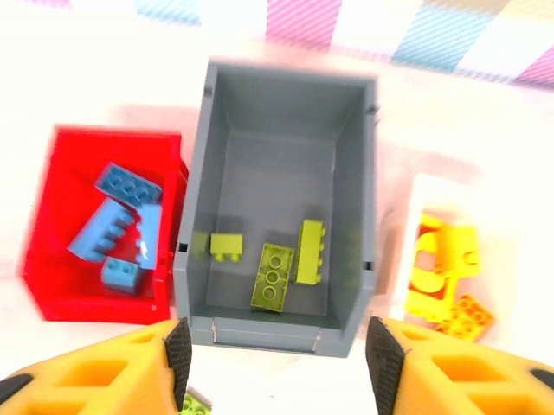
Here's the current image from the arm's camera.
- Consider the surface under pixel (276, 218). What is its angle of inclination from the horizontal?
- 0°
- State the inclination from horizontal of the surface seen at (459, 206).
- 77°
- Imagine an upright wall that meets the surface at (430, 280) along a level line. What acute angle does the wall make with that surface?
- 84°
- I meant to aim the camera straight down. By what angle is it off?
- 16°
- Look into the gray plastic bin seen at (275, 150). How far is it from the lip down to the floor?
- 11.3cm
